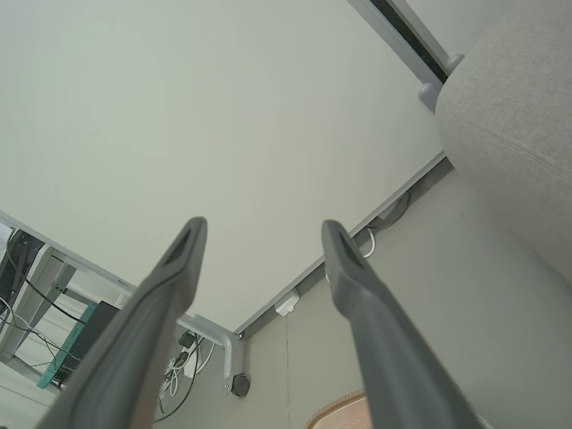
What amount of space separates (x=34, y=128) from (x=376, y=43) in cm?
82.2

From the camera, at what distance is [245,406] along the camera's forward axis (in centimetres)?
89.0

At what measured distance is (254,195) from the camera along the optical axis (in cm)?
78.8

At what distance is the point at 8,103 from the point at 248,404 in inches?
41.10

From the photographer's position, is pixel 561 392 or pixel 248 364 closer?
pixel 561 392

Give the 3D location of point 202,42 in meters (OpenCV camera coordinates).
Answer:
(-0.178, -0.364, 0.598)

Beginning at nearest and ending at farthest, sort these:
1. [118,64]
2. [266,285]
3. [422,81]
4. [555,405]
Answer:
[555,405] < [118,64] < [422,81] < [266,285]

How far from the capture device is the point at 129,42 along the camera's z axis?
1.919 ft

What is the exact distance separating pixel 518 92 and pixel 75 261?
3.567 ft

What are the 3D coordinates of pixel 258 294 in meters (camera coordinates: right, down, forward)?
(-0.096, 0.266, 0.972)

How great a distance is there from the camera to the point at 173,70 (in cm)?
62.0

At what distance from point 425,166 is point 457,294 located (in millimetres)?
334

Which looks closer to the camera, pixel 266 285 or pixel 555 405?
pixel 555 405

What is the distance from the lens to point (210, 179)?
75.6cm

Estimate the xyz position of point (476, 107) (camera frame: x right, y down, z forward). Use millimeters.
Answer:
(217, -122, 341)

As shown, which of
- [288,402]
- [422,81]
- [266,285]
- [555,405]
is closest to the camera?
[555,405]

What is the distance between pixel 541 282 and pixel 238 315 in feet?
2.712

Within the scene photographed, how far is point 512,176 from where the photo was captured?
0.955ft

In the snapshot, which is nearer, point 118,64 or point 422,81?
point 118,64

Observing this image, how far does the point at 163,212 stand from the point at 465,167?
707 millimetres

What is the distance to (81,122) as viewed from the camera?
65.9 centimetres

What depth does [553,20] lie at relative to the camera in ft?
0.941

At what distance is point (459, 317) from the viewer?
57.2 cm
